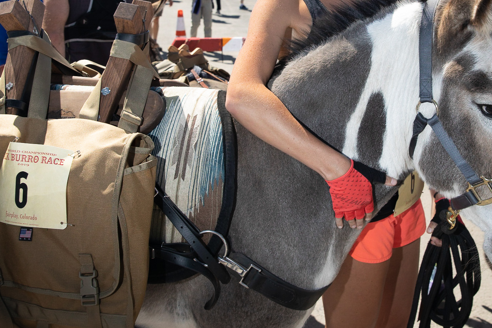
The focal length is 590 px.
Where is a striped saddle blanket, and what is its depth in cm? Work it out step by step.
Location: (191, 159)
Opposite edges: (181, 241), (196, 88)
Span in the image = sqrt((196 - 181)**2 + (241 - 88)**2) = 154 px
Physical span ~ 39.8 cm
Distance from the camera = focal length * physical span / span in the image = 590 * 39.8 / 154 = 152.5 cm
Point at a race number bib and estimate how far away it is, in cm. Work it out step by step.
Location: (32, 186)
Opposite edges: (22, 225), (44, 144)
Span in the image = sqrt((44 - 22)**2 + (225 - 144)**2) = 84 px
Physical span ~ 20.0 cm
Distance from the camera = focal length * physical span / span in the image = 590 * 20.0 / 84 = 140.5 cm
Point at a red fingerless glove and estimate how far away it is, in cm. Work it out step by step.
Location: (351, 195)
Opposite edges: (351, 160), (354, 218)
Span in the image = sqrt((354 - 351)**2 + (218 - 160)**2) = 58 px
Physical span ~ 13.2 cm
Distance from the camera = focal length * physical span / span in the image = 590 * 13.2 / 58 = 134.3 cm
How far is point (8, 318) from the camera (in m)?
1.504
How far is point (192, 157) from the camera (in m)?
1.503
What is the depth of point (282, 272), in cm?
148.7
